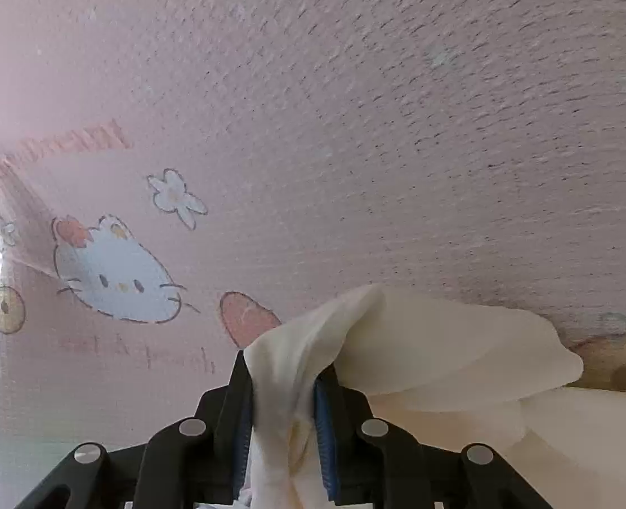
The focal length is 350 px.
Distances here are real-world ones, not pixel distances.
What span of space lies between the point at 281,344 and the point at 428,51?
4.83 inches

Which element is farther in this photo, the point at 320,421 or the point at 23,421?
the point at 23,421

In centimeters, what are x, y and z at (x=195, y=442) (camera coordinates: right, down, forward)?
(-2.6, 4.2, 6.6)

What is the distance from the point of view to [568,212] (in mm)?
127

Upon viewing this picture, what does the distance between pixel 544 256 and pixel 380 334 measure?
0.313 ft

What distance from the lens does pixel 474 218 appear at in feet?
0.492

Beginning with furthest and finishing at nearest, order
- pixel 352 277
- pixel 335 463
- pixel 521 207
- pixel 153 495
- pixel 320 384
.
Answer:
1. pixel 352 277
2. pixel 521 207
3. pixel 320 384
4. pixel 335 463
5. pixel 153 495

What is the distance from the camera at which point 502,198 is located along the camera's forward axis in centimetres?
13.9

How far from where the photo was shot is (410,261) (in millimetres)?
179

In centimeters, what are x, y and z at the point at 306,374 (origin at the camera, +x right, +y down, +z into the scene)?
(-0.2, 3.5, 9.9)

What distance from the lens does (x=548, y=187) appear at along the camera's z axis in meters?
0.127

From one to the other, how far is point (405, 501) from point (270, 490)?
5.9cm

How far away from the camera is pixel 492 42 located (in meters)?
0.103

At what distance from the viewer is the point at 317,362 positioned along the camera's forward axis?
102mm

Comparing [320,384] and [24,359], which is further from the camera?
[24,359]

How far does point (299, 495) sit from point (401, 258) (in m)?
0.126

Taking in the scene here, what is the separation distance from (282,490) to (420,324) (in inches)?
3.09

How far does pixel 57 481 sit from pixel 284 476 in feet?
0.222

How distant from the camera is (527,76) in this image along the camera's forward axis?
105mm

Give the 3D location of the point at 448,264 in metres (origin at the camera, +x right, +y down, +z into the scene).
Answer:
(0.070, 0.005, 0.169)

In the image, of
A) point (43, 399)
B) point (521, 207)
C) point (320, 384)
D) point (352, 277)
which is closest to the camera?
point (320, 384)

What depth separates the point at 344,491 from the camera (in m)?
0.064
